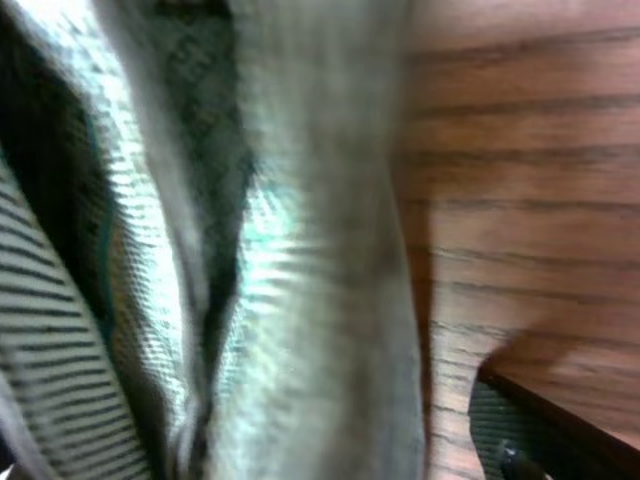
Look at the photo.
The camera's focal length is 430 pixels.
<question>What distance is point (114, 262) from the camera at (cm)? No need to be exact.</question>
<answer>Approximately 10 centimeters</answer>
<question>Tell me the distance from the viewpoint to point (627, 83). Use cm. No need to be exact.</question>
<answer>Approximately 8 centimeters</answer>
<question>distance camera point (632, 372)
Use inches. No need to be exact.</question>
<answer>Approximately 4 inches</answer>
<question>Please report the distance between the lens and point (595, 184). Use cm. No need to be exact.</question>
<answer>Approximately 8 centimeters</answer>
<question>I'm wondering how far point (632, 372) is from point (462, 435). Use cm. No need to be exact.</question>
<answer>Approximately 4 centimeters</answer>
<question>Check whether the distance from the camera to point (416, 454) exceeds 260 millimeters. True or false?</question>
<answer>False</answer>
